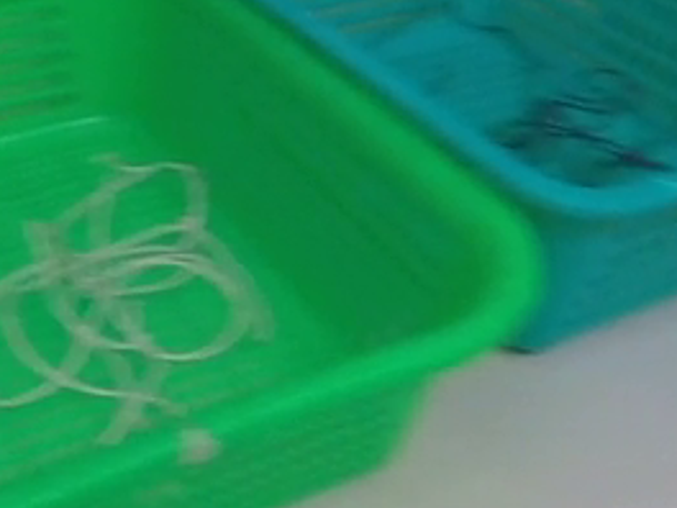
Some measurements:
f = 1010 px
From the viewpoint of this photo, the point at (x=180, y=314) is 45cm away.
From the viewpoint of this photo, the point at (x=632, y=475) is 40cm away.
From the viewpoint of this photo, the point at (x=111, y=216) is 51cm away.
From the viewpoint of this photo, the point at (x=362, y=301) is 43cm away.
